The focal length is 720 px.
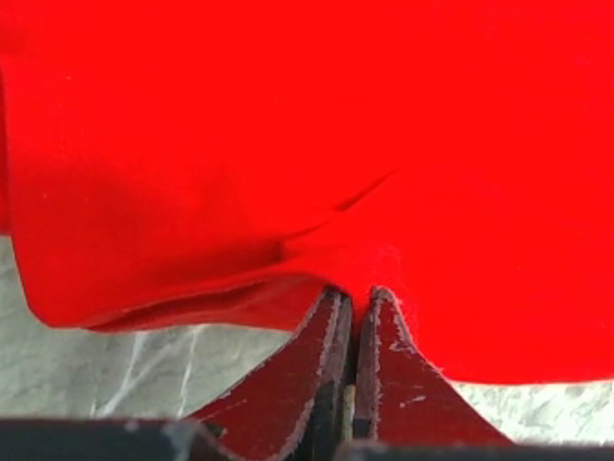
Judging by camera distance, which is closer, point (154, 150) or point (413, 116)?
point (154, 150)

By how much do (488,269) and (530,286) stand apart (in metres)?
0.03

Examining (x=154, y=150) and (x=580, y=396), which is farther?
(x=580, y=396)

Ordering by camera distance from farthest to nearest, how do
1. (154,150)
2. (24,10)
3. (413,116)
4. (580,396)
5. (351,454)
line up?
1. (580,396)
2. (413,116)
3. (154,150)
4. (24,10)
5. (351,454)

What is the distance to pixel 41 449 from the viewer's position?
3.5cm

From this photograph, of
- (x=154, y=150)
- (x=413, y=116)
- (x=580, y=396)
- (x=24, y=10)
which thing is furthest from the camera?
(x=580, y=396)

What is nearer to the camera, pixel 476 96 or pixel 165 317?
pixel 165 317

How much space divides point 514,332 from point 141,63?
0.651 ft

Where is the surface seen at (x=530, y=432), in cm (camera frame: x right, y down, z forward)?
(11.5, 10.4, 35.8)

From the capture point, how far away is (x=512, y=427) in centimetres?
35.0

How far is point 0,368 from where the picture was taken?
0.22 m

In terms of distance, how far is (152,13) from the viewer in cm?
23.9

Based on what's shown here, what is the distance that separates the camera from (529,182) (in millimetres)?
337

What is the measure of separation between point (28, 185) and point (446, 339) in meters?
0.18

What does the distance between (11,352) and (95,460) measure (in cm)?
20.7

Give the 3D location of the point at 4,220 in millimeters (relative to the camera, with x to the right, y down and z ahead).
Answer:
(-86, -3, 215)

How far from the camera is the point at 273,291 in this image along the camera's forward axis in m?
0.24

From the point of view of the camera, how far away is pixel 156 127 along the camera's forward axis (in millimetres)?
240

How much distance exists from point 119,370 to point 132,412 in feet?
0.05

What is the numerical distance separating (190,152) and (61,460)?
0.22 meters

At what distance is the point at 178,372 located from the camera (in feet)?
0.83

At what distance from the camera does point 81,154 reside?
222 mm

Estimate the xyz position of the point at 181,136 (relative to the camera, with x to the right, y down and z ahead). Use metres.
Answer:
(-0.041, -0.032, 0.245)
